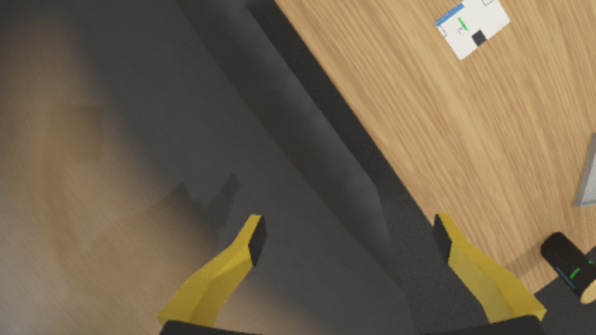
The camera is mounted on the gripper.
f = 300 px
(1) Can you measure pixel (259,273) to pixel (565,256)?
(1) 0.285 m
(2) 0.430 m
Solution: 2
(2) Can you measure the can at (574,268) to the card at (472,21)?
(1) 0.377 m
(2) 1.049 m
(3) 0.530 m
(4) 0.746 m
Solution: 1
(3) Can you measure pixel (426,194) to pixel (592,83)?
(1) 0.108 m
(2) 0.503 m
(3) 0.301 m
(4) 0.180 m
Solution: 3
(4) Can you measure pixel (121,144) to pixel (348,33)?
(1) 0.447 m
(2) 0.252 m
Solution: 2
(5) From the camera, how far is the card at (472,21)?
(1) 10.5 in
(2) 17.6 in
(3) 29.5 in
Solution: 1
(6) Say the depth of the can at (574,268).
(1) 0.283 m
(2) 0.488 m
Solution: 1
